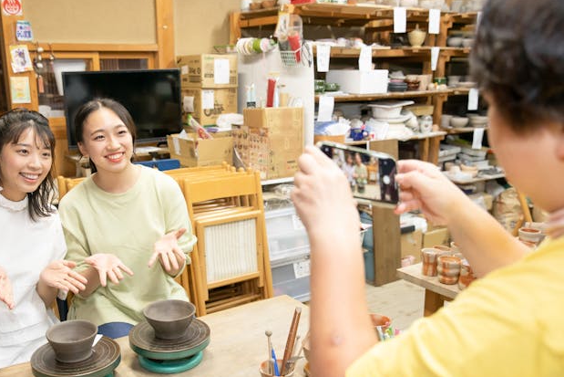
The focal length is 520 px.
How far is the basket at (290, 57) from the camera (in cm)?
348.2
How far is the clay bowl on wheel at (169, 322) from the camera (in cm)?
140.3
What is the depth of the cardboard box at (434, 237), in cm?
426.6
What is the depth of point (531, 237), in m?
2.16
